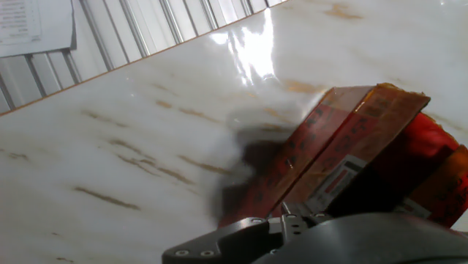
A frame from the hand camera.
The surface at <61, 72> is 0.0cm above the work surface.
